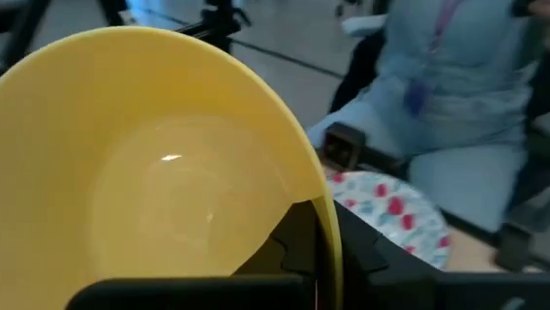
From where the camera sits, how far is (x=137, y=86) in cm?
12.0

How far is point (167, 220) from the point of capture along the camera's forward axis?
0.458 ft

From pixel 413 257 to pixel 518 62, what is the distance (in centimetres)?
71.4

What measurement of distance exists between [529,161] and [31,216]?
3.015 feet

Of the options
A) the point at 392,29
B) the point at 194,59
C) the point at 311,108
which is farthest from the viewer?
the point at 311,108

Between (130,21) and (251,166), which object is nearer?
(251,166)

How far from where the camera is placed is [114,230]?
140 mm

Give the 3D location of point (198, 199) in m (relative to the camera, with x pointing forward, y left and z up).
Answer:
(0.138, 0.034, -0.019)

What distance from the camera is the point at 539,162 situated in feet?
2.36

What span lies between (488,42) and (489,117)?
0.16m

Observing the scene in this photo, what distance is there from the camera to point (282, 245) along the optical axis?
71 millimetres

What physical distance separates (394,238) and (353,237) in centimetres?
24.5

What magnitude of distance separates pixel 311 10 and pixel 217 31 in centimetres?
300.3

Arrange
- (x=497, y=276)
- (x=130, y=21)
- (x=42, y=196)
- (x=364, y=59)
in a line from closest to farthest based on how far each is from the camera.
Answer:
1. (x=497, y=276)
2. (x=42, y=196)
3. (x=130, y=21)
4. (x=364, y=59)

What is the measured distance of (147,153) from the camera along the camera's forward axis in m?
0.14

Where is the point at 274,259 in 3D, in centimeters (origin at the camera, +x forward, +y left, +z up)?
(6.5, 0.0, -2.1)

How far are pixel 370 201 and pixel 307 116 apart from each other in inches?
63.24

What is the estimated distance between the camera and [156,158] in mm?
139

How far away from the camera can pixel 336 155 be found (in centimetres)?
36.3

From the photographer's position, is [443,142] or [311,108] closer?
[443,142]

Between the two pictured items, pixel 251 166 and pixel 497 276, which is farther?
pixel 251 166

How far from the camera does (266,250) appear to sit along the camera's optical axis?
6.8cm

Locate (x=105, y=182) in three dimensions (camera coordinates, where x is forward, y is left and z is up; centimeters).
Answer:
(14.0, 7.5, -1.2)
